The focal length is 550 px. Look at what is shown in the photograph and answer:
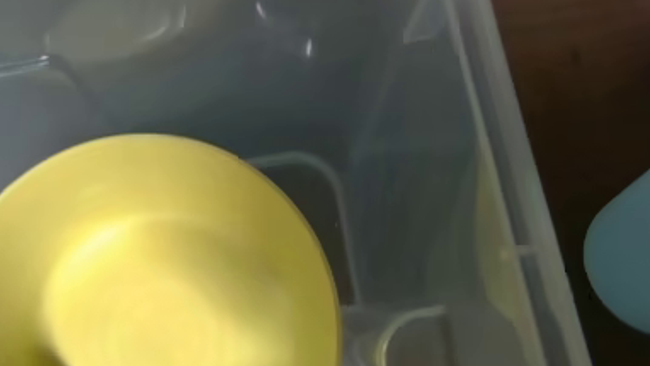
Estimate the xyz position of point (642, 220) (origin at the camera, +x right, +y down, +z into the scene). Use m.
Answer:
(0.096, 0.012, 0.186)

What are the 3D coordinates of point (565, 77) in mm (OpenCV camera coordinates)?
(102, -45, 261)

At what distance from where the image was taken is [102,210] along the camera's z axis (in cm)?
16.5

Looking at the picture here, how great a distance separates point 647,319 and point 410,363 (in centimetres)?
8.2

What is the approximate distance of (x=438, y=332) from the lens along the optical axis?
0.735 ft

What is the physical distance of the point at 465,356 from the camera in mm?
222

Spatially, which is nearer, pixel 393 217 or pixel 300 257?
pixel 300 257

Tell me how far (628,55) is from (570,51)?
24mm

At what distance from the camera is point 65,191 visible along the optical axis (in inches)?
6.25

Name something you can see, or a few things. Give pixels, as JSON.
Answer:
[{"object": "yellow bowl", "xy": [138, 293]}]

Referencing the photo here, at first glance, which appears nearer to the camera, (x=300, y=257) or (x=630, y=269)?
(x=300, y=257)

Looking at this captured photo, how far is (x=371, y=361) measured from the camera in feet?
0.72

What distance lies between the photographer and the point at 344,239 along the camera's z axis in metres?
0.23

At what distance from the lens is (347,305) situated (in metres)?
0.23

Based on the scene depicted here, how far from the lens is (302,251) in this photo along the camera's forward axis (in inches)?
6.15

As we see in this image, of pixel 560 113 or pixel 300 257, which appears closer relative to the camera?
pixel 300 257

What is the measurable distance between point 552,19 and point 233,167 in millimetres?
181

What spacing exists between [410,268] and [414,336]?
27 mm
